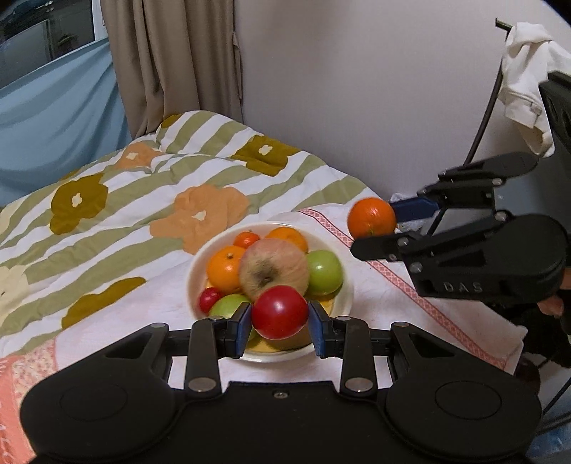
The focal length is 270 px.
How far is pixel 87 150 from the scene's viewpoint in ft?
3.42

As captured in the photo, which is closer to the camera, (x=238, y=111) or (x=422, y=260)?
(x=422, y=260)

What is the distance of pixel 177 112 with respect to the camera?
1.05 m

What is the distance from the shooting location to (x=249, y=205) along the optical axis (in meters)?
0.73

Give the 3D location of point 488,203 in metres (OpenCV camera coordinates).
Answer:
(0.138, -0.030, 0.136)

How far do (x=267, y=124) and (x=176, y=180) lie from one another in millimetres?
714

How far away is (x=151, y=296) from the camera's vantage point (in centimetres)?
32.1

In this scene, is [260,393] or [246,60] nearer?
[260,393]

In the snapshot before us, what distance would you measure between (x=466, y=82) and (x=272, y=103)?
903 millimetres

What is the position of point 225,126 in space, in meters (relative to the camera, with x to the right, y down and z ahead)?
(-0.225, -0.492, 0.986)

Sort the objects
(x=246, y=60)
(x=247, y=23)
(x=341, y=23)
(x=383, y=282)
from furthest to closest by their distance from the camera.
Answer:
1. (x=246, y=60)
2. (x=247, y=23)
3. (x=341, y=23)
4. (x=383, y=282)

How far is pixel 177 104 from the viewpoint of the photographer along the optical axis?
3.350ft

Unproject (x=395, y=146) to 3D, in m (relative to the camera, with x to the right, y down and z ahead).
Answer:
(0.405, -0.359, 0.829)

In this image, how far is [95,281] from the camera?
538 mm

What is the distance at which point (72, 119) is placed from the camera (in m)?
0.89

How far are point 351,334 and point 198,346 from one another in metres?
0.06

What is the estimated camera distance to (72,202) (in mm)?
681

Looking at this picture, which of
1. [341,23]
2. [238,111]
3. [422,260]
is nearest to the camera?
[422,260]

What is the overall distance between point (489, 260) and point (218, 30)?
1466 millimetres

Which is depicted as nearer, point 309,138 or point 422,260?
point 422,260

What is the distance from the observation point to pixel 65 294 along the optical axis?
0.51 meters

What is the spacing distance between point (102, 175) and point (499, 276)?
3.269 ft

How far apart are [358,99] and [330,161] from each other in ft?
1.07
